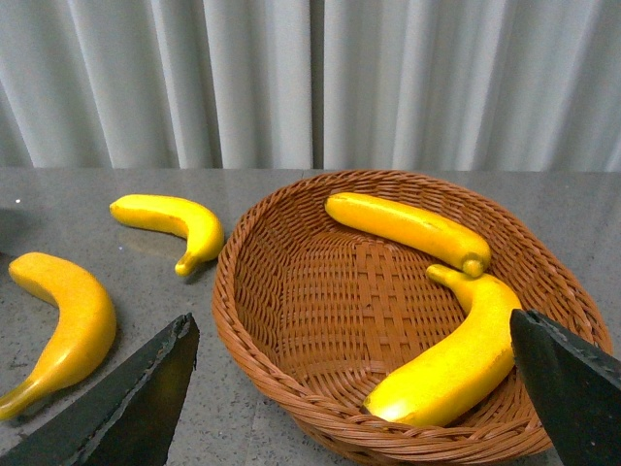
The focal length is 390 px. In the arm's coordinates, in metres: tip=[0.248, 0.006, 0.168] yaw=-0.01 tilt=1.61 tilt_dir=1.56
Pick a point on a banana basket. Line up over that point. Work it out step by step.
Banana basket: pixel (324, 305)
Where the gripper would land: below the image
Offset right in the image ≈ -0.001 m
Offset up in the image ≈ 0.187 m
Image right, in the arm's axes = (cos(yaw), sin(yaw)) = (cos(-0.01), sin(-0.01)) = (1.000, -0.010)
Image up, in the arm's axes = (-sin(yaw), cos(yaw)) = (0.010, 1.000)
Move = offset right × image right + offset up × image up = -0.001 × (1.000, -0.010) + 0.187 × (0.010, 1.000) = (0.001, 0.187) m
Goal = tip + move = (0.248, 0.006) + (0.001, 0.187) = (0.249, 0.193) m
Length of the move = √(0.001² + 0.187²) = 0.187 m
Lined up already (within 0.02 m)? 0.187 ≥ 0.02, so no
